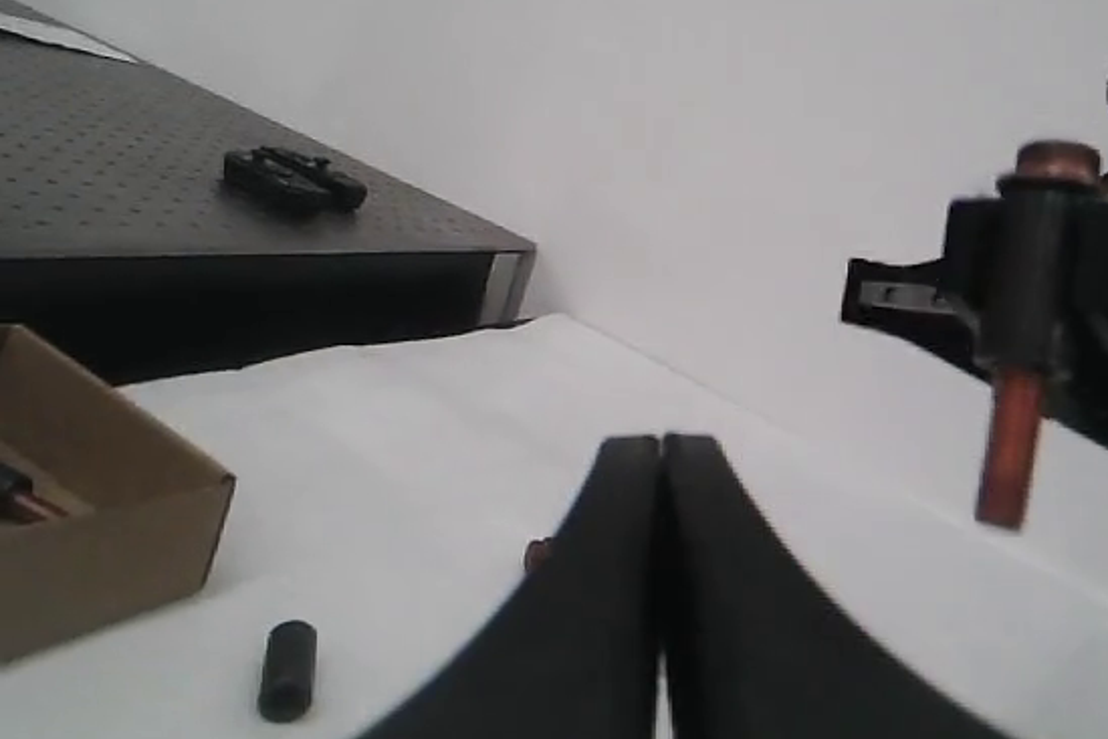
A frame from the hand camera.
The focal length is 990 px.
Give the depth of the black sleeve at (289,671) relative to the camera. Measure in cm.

35.4 cm.

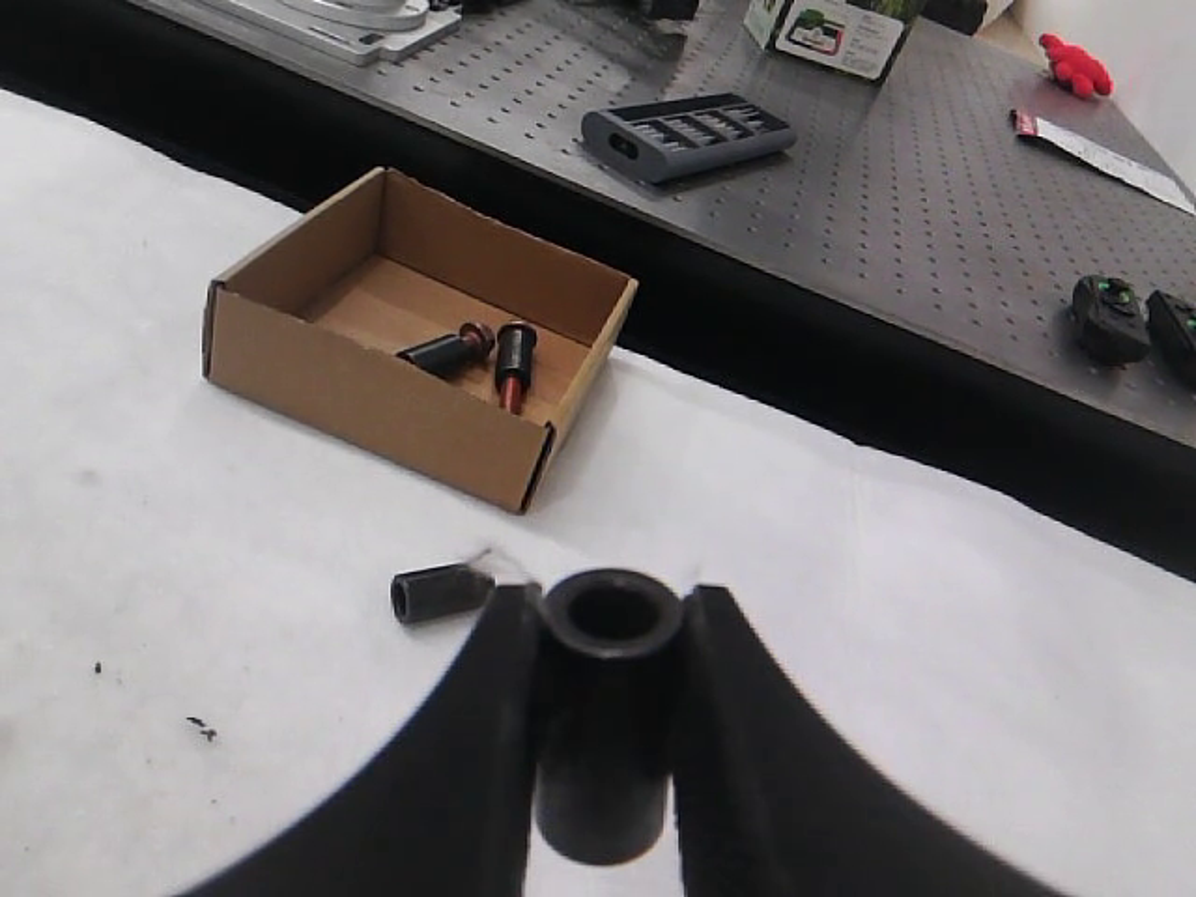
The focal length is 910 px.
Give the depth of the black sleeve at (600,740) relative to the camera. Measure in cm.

10.6 cm.

